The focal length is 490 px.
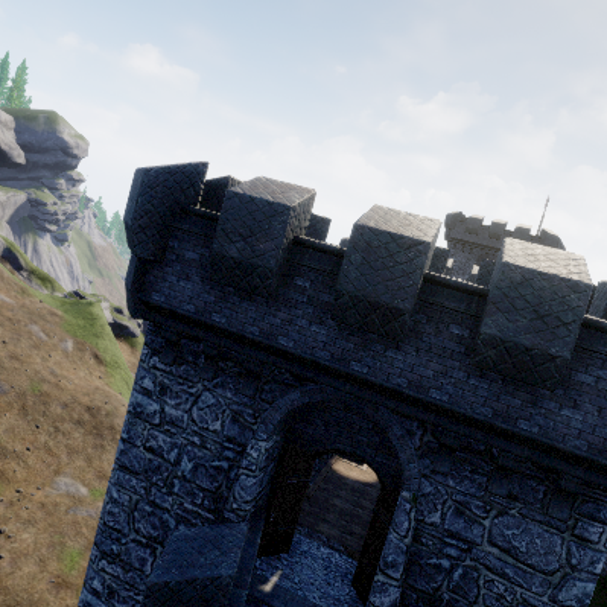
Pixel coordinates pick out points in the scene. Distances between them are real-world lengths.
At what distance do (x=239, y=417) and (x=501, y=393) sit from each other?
519 centimetres

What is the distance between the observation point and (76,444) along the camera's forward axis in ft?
99.4

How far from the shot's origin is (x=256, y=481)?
10285mm

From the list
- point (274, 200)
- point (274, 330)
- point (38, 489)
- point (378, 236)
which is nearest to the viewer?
point (378, 236)

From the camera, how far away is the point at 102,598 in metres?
11.7

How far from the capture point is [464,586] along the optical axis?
30.0ft

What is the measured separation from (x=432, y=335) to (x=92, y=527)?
2313 centimetres

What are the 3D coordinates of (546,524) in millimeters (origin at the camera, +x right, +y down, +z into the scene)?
(4243, 3820, 8671)

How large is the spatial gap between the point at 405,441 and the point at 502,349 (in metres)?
2.65

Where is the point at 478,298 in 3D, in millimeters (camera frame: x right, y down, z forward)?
(3034, -94, 8421)

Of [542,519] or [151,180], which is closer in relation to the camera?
[542,519]

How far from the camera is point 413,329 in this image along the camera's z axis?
8.72 meters

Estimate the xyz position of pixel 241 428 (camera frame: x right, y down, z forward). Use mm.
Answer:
(-1304, 2596, 10379)

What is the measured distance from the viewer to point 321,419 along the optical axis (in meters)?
11.1

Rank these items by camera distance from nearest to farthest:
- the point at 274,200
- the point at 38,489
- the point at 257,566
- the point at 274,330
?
the point at 274,200, the point at 274,330, the point at 257,566, the point at 38,489

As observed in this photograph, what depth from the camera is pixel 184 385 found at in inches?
423

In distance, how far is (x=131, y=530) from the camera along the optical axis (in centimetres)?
1134

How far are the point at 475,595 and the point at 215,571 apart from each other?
16.1 feet

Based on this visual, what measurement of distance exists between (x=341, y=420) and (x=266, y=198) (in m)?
5.17

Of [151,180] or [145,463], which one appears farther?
[145,463]

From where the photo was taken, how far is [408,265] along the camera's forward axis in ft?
26.8

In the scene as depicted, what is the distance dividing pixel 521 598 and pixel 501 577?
0.46 metres

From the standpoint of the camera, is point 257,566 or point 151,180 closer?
point 151,180
